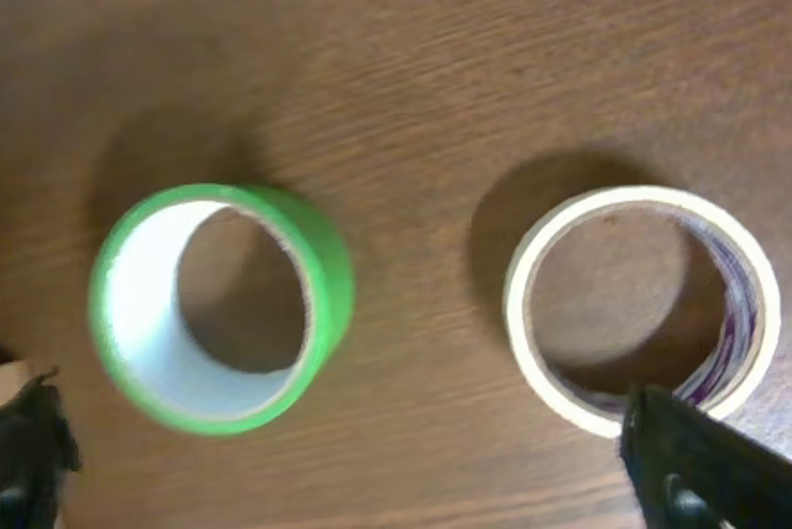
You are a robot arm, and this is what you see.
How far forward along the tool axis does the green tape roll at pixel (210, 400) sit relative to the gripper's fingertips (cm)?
9.9 cm in the pointing direction.
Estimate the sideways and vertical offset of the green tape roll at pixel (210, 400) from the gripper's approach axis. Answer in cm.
Move the gripper 5.5 cm left and 9.0 cm down.
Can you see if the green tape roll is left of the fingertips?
yes
